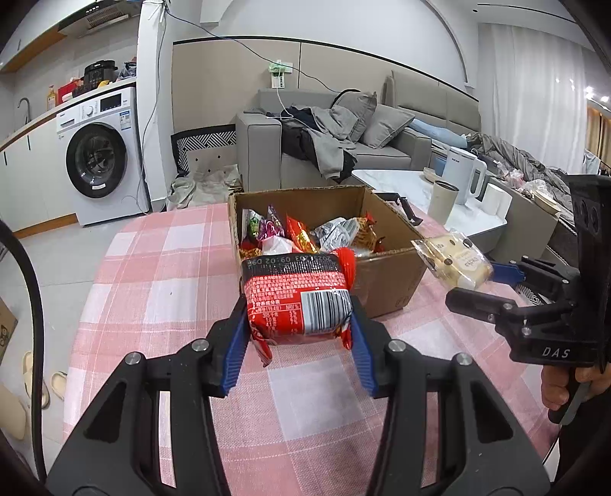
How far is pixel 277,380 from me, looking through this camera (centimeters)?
Roughly 24.4cm
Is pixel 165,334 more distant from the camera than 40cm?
No
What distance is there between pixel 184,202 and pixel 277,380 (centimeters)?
Roughly 183.6cm
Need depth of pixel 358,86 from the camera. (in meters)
Roughly 2.002m
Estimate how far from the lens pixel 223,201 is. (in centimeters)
Roughly 177.2cm
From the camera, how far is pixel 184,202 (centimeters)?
Roughly 175.2cm
